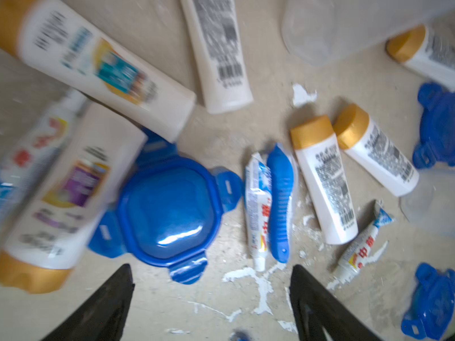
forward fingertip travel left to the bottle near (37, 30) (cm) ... 6.9
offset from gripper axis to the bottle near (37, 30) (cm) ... 10.0 to the left and 10.5 up
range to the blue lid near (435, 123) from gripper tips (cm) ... 33.8
